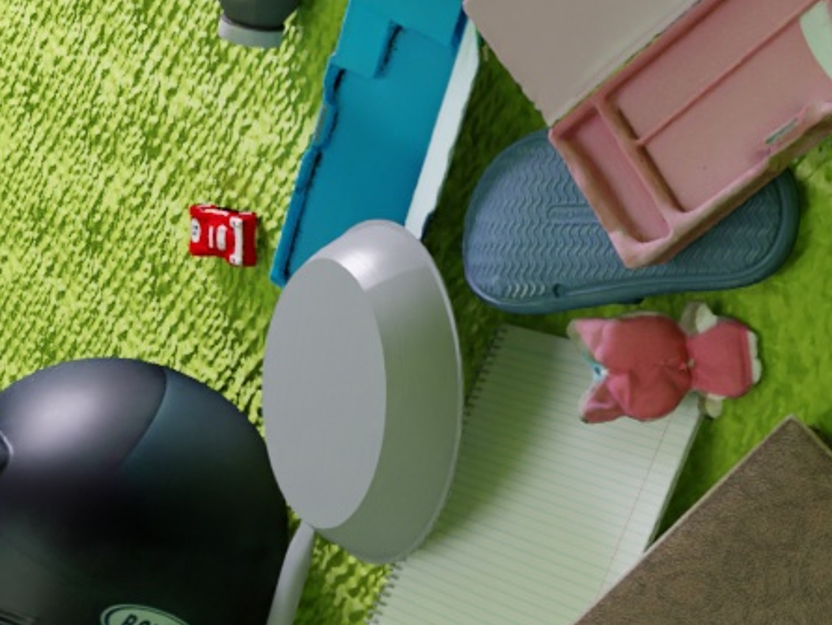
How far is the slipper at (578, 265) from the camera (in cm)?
93.1
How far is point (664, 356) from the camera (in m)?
0.893
